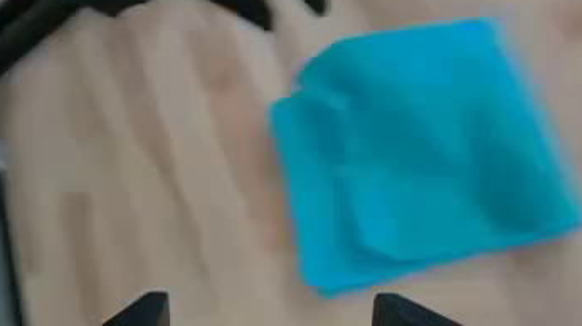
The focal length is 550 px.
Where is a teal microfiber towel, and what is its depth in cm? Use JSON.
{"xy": [429, 184], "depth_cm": 32.4}
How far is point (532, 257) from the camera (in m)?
0.299
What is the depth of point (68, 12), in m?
0.552
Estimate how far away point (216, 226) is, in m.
0.408
